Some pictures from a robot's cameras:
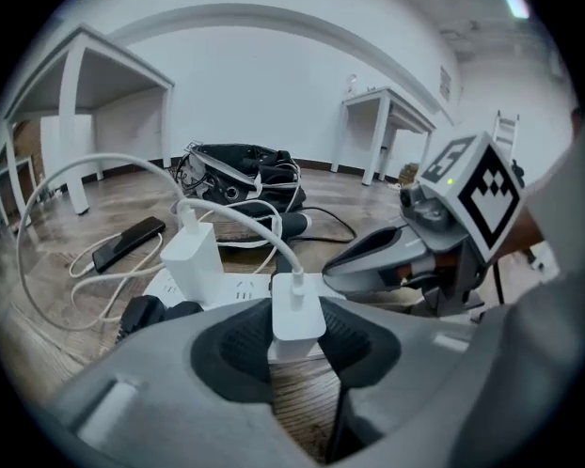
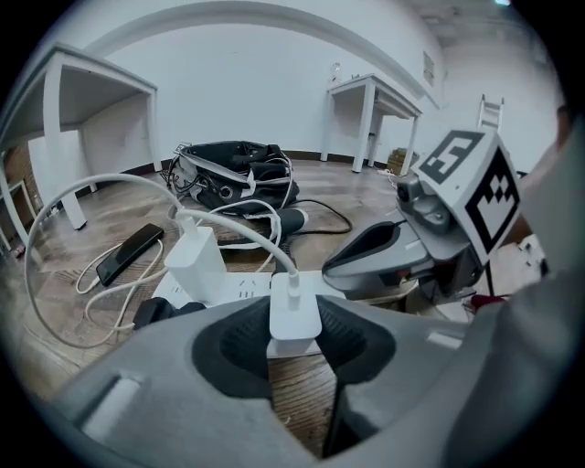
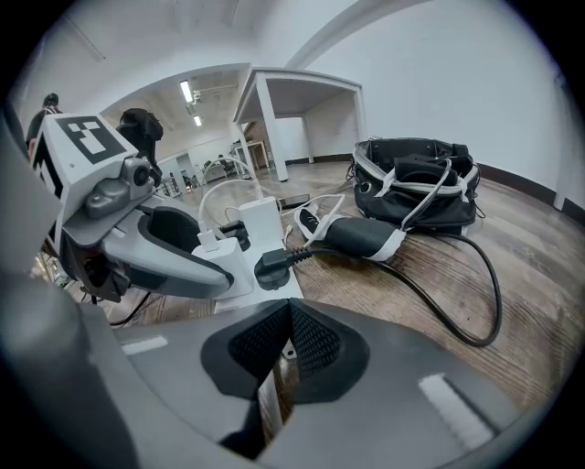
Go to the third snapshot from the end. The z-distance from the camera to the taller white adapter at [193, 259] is 4 inches.
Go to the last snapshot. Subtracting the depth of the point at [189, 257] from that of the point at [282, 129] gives 86 inches.
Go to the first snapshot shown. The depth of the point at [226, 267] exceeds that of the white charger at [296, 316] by 4 inches.
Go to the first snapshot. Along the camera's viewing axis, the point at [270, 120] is 41 inches out.
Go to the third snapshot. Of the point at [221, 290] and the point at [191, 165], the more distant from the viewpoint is the point at [191, 165].
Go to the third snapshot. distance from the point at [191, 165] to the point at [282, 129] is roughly 194 inches
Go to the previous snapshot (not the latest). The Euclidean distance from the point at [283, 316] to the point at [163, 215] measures 18 inches.
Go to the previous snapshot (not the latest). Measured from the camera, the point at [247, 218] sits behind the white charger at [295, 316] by 9 inches.
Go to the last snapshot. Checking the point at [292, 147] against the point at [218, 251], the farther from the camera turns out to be the point at [292, 147].
